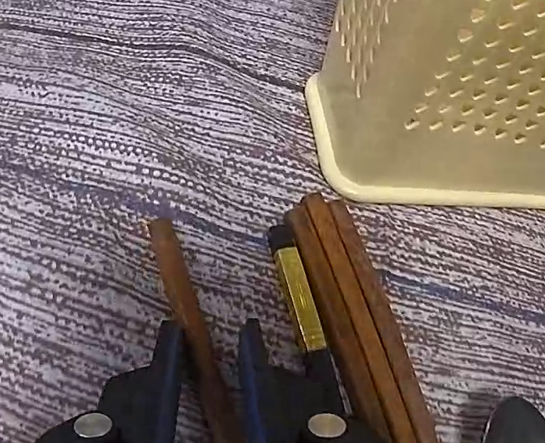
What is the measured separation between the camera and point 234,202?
15.4cm

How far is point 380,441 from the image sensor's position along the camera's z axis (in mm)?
76

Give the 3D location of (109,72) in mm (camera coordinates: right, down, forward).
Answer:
(-63, -59, 173)

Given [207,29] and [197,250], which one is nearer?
[197,250]

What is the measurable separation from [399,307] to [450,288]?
0.072 ft

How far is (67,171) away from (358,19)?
0.106 meters

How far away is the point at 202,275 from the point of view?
5.46 inches

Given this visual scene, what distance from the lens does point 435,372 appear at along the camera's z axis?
0.453 ft

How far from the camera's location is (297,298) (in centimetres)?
13.6

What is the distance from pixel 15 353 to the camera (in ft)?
0.375

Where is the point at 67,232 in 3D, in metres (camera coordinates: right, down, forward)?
(-0.062, 0.004, 0.136)

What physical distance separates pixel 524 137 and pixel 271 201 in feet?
0.296

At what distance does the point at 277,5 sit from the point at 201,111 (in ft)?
0.284

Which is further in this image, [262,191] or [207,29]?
[207,29]

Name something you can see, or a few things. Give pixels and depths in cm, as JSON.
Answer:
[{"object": "beige perforated utensil holder", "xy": [514, 0], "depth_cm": 9.6}, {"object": "brown chopstick", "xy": [177, 282], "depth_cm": 13.2}]

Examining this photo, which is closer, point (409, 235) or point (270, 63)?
point (409, 235)

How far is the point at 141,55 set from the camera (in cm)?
18.2

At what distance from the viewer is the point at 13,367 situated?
0.112 meters
